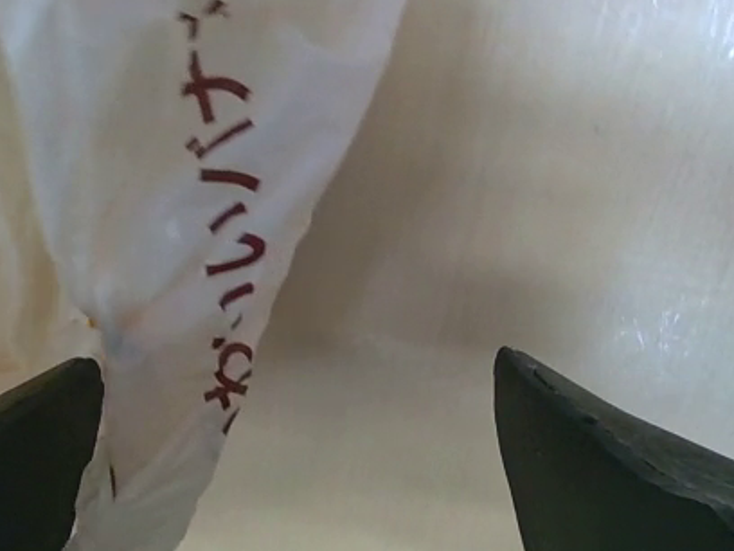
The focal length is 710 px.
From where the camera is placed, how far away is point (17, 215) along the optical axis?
0.14m

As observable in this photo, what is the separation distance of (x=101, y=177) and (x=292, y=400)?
0.11 m

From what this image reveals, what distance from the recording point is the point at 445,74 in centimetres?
17.3

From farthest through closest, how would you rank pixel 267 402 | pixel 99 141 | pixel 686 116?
1. pixel 267 402
2. pixel 686 116
3. pixel 99 141

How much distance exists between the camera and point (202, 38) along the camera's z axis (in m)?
0.11

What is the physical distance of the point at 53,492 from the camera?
4.64 inches

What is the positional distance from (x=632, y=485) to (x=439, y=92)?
4.47 inches

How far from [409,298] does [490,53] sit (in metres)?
0.07

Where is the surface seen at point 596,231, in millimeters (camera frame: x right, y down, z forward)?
(56, -11, 178)

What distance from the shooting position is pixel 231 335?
12.6 centimetres

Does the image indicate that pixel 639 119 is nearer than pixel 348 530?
Yes

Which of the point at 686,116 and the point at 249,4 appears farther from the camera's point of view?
the point at 686,116

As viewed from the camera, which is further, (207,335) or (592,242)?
(592,242)

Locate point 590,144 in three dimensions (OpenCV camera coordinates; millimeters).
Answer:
(53, -31, 172)

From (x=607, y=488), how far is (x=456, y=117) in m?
0.11

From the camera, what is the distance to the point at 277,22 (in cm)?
11.1

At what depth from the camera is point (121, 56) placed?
104 millimetres

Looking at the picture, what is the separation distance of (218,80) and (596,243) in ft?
0.35

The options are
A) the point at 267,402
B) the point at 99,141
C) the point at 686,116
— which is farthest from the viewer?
the point at 267,402

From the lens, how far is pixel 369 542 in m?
0.21

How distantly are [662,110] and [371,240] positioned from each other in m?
0.08

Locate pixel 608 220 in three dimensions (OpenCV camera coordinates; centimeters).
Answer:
(5.8, -1.3, 17.6)

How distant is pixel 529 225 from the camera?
180 mm
